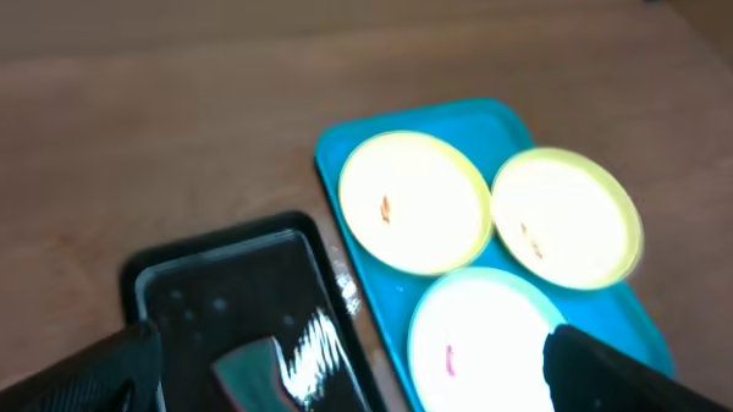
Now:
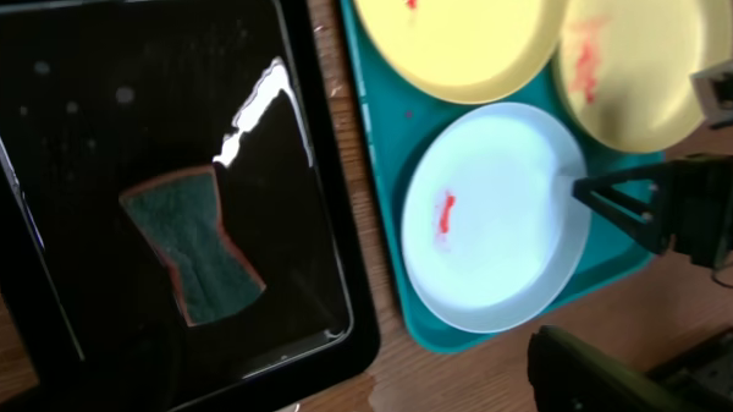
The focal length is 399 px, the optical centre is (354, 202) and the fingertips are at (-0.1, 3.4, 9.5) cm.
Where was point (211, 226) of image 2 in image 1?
[272, 380]
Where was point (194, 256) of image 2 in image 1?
[260, 402]
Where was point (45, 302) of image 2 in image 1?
out of view
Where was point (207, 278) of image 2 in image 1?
out of view
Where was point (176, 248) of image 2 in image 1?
[247, 397]
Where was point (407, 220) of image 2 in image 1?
[413, 359]
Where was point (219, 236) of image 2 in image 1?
[277, 386]
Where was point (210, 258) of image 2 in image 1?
[271, 404]
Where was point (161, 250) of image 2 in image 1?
[237, 400]
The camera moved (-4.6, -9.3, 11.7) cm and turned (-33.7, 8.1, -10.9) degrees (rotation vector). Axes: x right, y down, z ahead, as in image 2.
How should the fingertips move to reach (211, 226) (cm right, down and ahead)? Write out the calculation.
In image 1: (272, 380)
Lens distortion: small
Without the rotation = (272, 380) rotated by (33.7, -8.1, 10.9) degrees = (208, 114)
Parallax in y = 114 − 226 = -112 px
Pixels from centre = 114 − 202 = -88 px
Depth = (focal length × move down − pixels from centre × move ahead) ÷ parallax = (399 × (-9.3) − (-88) × 11.7) ÷ (-112) = (-3710.7 − (-1029.6)) ÷ (-112) = -2681.1 ÷ (-112) = 23.9 cm
Right of the camera = (x − centre x) × depth ÷ focal length = (211 − 354) × 23.9 ÷ 399 = -8.6 cm
Down from the camera = (y − centre y) × depth ÷ focal length = (226 − 202) × 23.9 ÷ 399 = 1.4 cm
Offset = (right, down, depth) − fingertips = (-8.6, 1.4, 23.9) − (-0.1, 3.4, 9.5) = (-8.5, -2.0, 14.4) cm
Between the fingers? no
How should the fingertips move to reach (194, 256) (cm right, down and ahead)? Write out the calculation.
In image 1: (260, 402)
Lens distortion: small
Without the rotation = (260, 402) rotated by (33.7, -8.1, 10.9) degrees = (195, 131)
Parallax in y = 131 − 256 = -125 px
Pixels from centre = 131 − 202 = -71 px
Depth = (focal length × move down − pixels from centre × move ahead) ÷ parallax = (399 × (-9.3) − (-71) × 11.7) ÷ (-125) = (-3710.7 − (-830.7)) ÷ (-125) = -2880 ÷ (-125) = 23.0 cm
Right of the camera = (x − centre x) × depth ÷ focal length = (194 − 354) × 23.0 ÷ 399 = -9.2 cm
Down from the camera = (y − centre y) × depth ÷ focal length = (256 − 202) × 23.0 ÷ 399 = 3.1 cm
Offset = (right, down, depth) − fingertips = (-9.2, 3.1, 23.0) − (-0.1, 3.4, 9.5) = (-9.1, -0.3, 13.5) cm
Between the fingers? no
